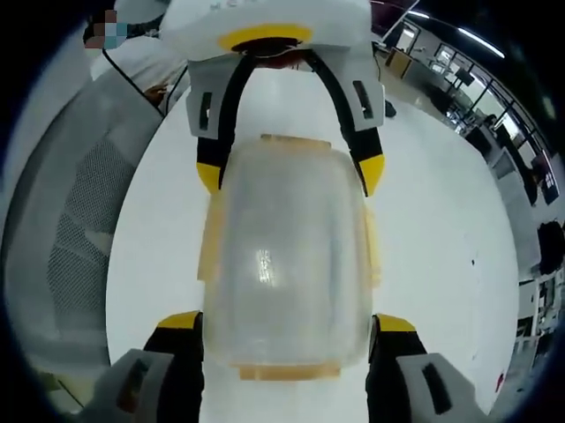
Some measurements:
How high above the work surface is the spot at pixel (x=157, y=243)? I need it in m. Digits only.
0.000
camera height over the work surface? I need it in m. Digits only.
0.181
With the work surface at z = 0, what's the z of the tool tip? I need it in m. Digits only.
0.044
